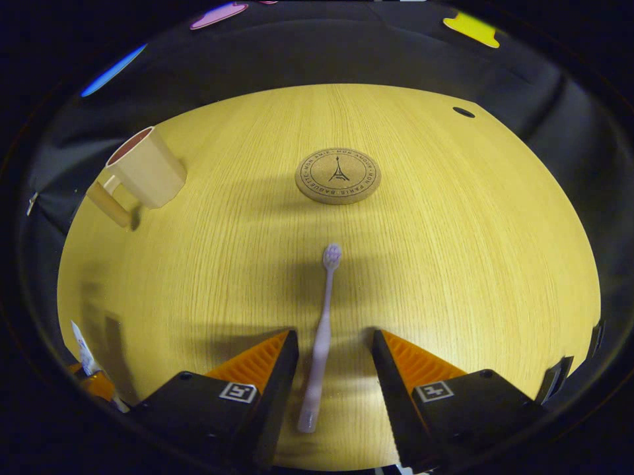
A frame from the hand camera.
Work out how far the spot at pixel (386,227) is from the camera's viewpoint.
Around 0.192 m.
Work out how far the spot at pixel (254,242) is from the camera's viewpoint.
Around 0.195 m.
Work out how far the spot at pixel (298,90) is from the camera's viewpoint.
Around 0.385 m.
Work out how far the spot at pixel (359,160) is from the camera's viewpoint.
Around 0.237 m.
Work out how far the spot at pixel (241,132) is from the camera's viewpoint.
Around 0.298 m.
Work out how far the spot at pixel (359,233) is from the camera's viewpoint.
Around 0.191 m.
